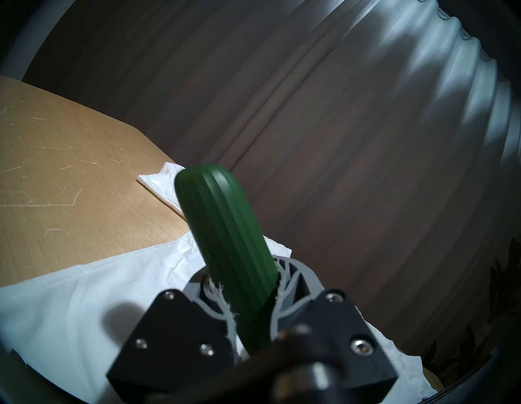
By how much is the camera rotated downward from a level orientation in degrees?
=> 6 deg
